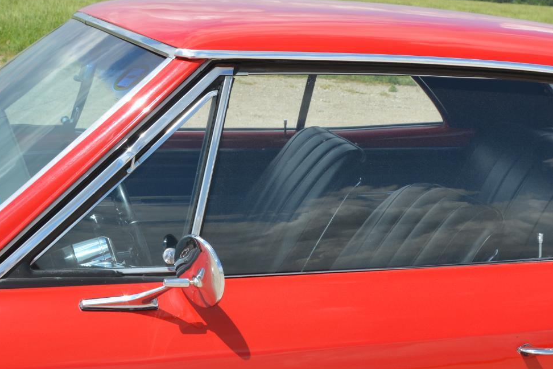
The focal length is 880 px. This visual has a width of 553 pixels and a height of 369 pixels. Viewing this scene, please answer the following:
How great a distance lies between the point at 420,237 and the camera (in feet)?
6.57

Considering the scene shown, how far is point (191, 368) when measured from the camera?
65.9 inches

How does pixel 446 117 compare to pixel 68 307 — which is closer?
pixel 68 307

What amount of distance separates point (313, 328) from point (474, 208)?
54cm

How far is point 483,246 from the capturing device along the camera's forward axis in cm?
202

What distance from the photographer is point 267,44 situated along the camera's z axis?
192 centimetres

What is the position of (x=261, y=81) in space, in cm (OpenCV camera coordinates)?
(-3, -24, 202)

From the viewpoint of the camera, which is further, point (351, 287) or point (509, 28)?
point (509, 28)

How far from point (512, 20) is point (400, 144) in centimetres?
49

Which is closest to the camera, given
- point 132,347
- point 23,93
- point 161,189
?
point 132,347

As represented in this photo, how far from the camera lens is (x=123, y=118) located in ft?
5.94

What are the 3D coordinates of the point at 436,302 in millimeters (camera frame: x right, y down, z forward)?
(336, 246, 1862)

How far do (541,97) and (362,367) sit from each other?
0.80 metres

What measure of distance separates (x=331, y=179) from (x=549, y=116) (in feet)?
1.78

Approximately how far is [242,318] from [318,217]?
1.12 feet

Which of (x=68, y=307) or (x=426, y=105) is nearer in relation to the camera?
(x=68, y=307)

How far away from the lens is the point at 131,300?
1.69 meters

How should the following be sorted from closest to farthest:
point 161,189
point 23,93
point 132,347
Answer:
point 132,347
point 161,189
point 23,93

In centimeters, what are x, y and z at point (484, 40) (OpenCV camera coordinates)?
(50, -35, 211)

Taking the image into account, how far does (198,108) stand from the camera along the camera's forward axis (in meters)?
1.86

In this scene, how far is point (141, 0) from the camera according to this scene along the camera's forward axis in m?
2.64

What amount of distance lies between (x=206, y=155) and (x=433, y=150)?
0.70 meters

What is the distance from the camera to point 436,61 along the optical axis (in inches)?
79.4
